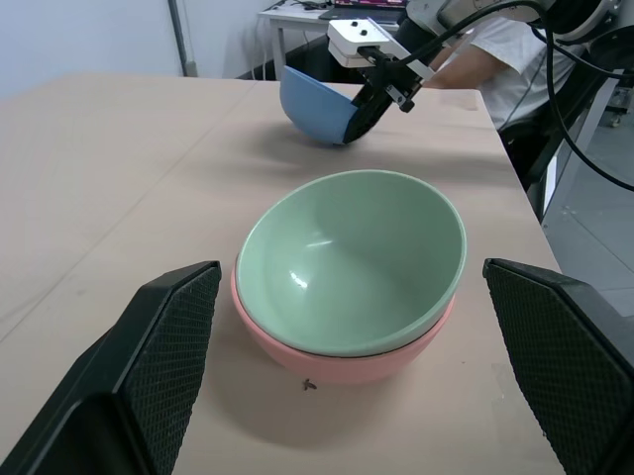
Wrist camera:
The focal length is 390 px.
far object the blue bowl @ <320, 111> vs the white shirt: The white shirt
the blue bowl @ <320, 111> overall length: 89 mm
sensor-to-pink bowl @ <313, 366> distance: 196 mm
